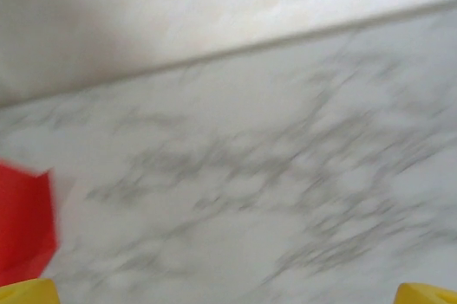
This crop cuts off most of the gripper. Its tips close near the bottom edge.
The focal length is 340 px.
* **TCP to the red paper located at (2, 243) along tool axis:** 17.0 cm
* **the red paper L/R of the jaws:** Left
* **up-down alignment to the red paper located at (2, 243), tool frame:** Down 11.2 cm
